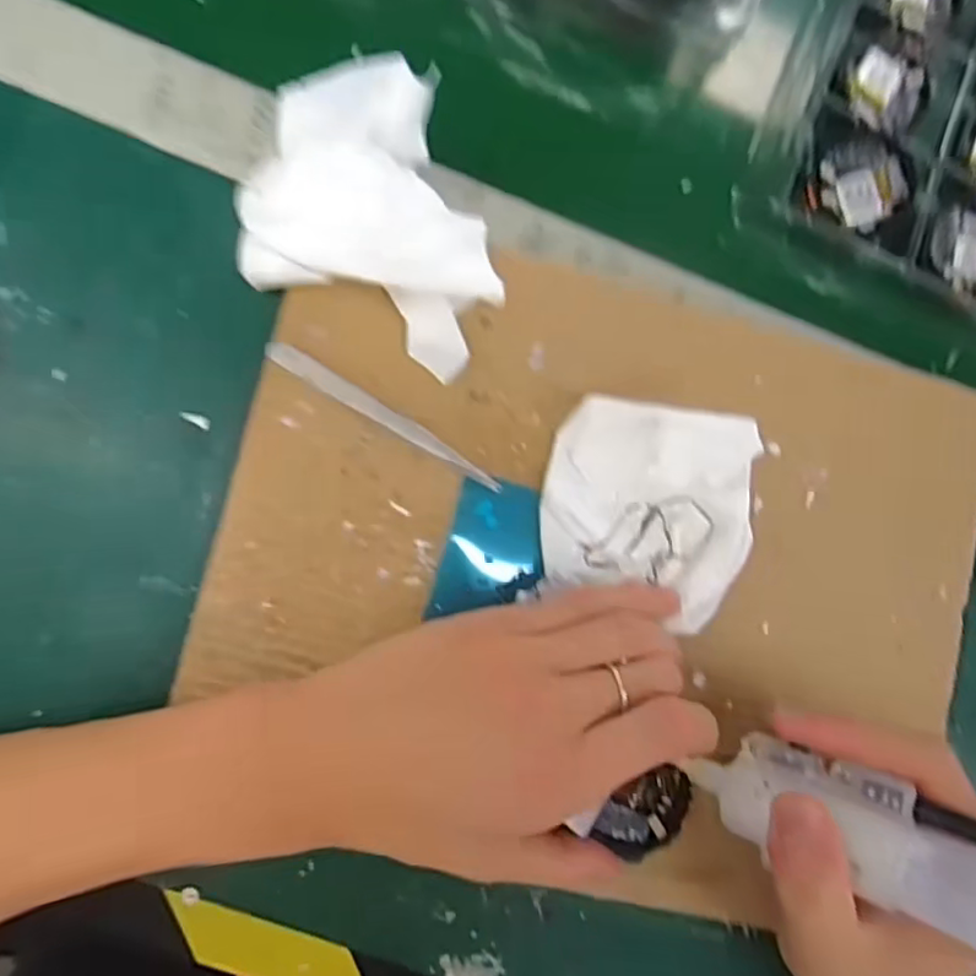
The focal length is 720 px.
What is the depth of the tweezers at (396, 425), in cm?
29.6
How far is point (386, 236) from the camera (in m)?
0.26
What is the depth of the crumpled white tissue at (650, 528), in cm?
29.9
